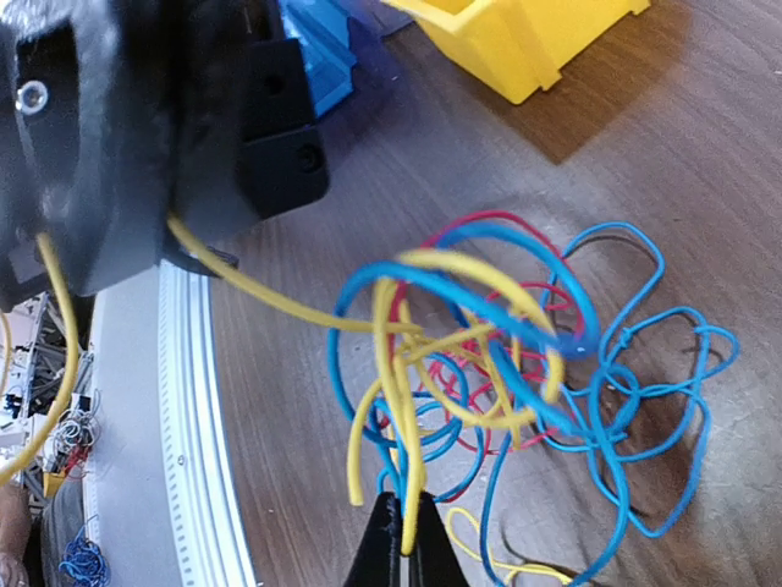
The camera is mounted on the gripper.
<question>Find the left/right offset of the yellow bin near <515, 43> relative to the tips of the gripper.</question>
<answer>right: 6.4 cm</answer>
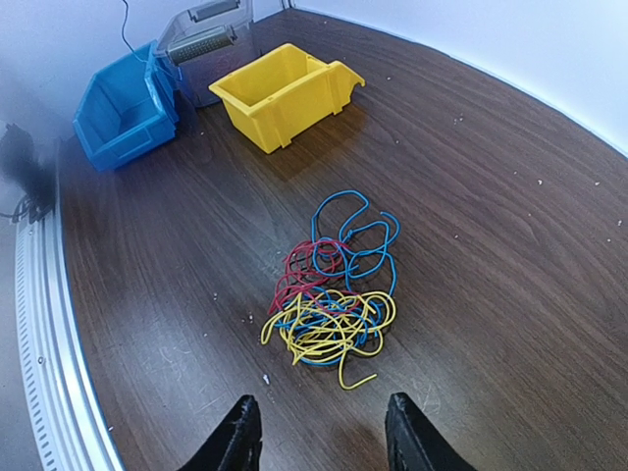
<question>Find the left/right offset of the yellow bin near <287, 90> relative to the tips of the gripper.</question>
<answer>left: 4.0 cm</answer>
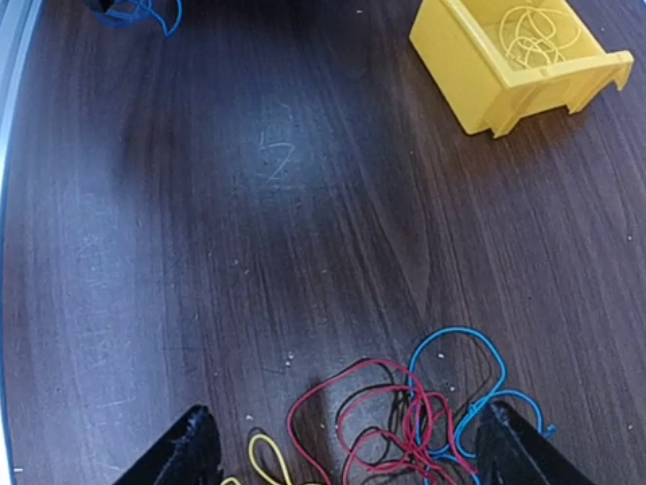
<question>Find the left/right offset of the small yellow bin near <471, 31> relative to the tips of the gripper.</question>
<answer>right: 8.1 cm</answer>
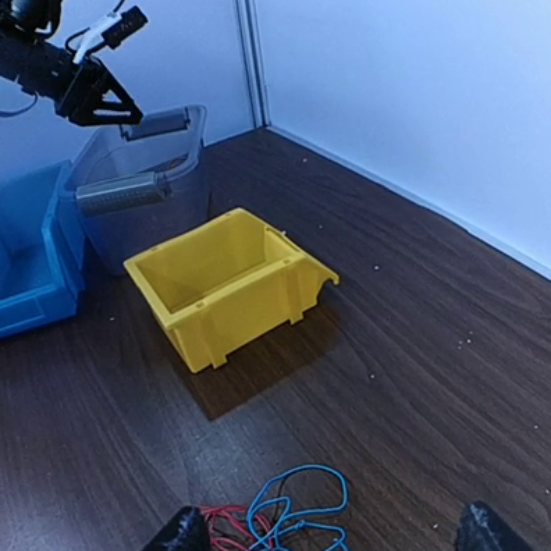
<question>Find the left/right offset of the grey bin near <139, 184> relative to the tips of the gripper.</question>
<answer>left: 19.5 cm</answer>
